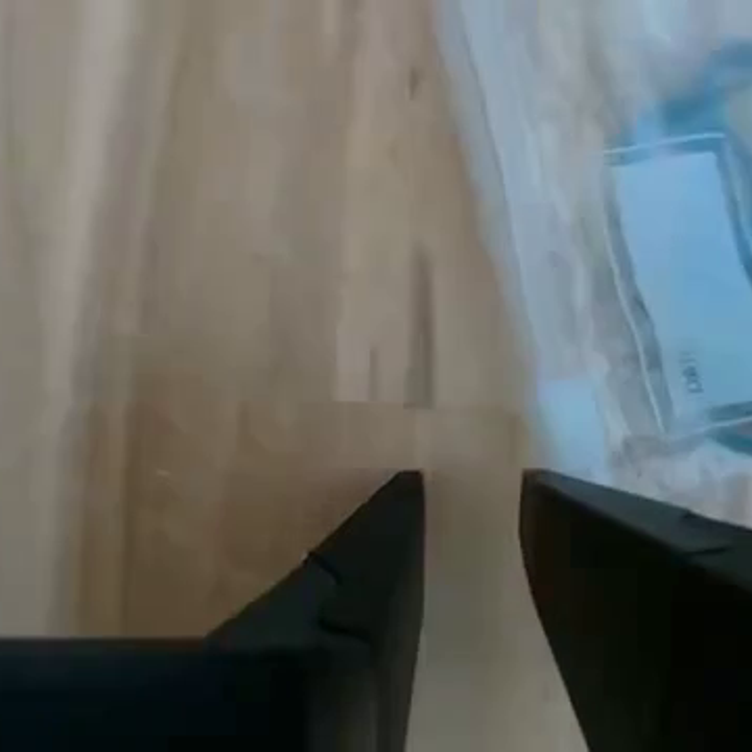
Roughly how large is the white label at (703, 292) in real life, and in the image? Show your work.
Actual span ≈ 5.2 cm
Endpoints: (667, 154), (732, 404)
Apparent span = √((732 - 667)² + (404 - 154)²) = 258 px
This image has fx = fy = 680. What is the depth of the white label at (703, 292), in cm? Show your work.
Distance = focal length × actual span / apparent span = 680 × 5.2 / 258 = 13.7 cm
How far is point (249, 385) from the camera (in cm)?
10.8
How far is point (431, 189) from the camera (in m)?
0.121
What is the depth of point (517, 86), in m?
0.128
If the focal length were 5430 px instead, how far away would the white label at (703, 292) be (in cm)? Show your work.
Distance = focal length × actual span / apparent span = 5430 × 5.2 / 258 = 109.4 cm
